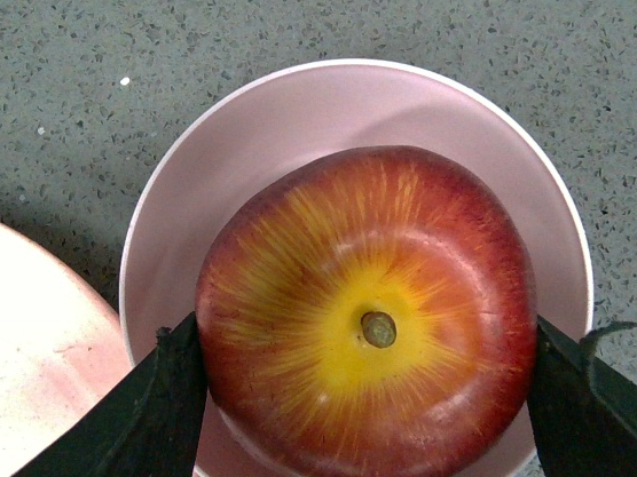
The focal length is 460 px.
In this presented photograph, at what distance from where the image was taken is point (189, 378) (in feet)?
0.26

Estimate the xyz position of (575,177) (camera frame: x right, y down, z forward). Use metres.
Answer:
(0.092, -0.022, 0.164)

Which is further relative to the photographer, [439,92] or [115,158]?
[115,158]

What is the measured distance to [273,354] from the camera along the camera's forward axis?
83mm

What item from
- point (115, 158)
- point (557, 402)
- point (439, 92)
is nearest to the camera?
point (557, 402)

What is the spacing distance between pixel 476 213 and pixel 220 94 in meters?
0.11

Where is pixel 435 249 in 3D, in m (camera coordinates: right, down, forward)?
(0.021, 0.002, 0.083)

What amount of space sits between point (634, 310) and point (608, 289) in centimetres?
1.1

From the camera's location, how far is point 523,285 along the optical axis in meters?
0.09

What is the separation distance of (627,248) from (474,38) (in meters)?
0.09

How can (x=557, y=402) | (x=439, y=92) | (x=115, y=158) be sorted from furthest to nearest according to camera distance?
(x=115, y=158), (x=439, y=92), (x=557, y=402)

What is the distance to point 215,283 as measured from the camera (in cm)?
8.8

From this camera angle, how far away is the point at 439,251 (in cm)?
8.3

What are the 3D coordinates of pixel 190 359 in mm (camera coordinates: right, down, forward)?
(-23, 22, 82)

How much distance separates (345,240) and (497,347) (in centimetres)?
3.4

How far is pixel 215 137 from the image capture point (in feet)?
0.40

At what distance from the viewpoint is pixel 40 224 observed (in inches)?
6.07

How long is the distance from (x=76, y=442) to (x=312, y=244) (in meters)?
0.05

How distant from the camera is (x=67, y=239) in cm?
15.4

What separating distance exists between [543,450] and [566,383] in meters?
0.02

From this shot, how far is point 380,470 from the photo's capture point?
82mm

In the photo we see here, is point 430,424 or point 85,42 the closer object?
point 430,424

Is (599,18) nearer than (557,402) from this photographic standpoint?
No
